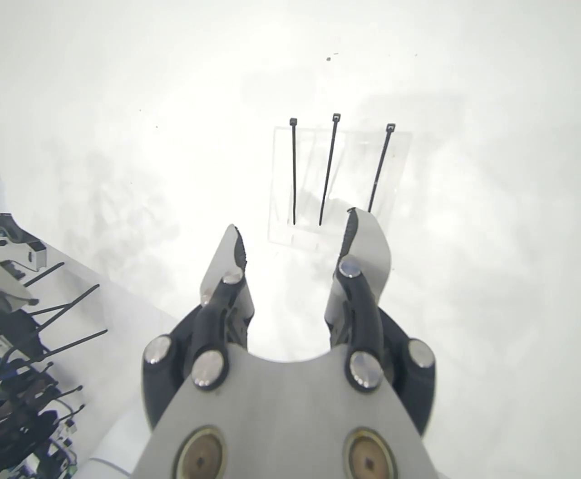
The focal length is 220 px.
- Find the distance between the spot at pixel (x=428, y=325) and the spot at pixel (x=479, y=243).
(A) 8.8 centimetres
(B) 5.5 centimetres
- (A) 8.8 centimetres
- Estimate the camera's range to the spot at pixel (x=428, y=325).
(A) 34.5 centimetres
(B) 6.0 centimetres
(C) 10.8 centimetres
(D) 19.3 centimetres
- (D) 19.3 centimetres
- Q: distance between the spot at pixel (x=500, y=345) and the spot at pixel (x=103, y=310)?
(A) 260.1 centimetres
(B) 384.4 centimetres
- (A) 260.1 centimetres
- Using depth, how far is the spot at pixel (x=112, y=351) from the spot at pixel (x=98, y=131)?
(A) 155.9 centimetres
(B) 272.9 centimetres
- (B) 272.9 centimetres
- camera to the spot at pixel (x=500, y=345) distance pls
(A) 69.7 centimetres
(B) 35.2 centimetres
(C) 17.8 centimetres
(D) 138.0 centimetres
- (C) 17.8 centimetres
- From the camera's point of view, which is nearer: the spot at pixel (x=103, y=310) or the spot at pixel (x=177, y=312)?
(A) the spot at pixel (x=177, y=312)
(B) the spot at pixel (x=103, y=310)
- (A) the spot at pixel (x=177, y=312)
